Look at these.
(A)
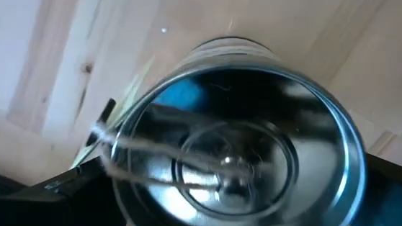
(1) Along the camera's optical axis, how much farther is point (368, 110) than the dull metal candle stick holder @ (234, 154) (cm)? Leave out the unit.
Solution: 7.2
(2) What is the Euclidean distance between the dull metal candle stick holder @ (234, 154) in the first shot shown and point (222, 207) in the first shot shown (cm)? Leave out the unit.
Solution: 2.0
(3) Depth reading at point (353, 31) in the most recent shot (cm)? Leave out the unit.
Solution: 13.3
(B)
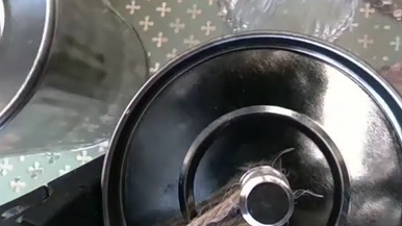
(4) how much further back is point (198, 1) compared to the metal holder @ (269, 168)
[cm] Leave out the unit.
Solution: 9.5
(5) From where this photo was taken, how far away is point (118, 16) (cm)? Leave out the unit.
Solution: 14.8
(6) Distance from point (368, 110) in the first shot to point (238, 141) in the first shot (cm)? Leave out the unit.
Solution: 12.4
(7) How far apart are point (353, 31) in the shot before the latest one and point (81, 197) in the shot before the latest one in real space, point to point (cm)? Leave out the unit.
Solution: 15.9
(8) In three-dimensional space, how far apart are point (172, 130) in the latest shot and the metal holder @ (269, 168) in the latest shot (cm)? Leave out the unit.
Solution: 2.5
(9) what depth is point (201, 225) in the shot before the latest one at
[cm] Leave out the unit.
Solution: 8.2
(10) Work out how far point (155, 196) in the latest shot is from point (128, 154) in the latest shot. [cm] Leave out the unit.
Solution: 1.2
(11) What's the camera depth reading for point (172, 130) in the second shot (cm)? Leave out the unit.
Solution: 8.3
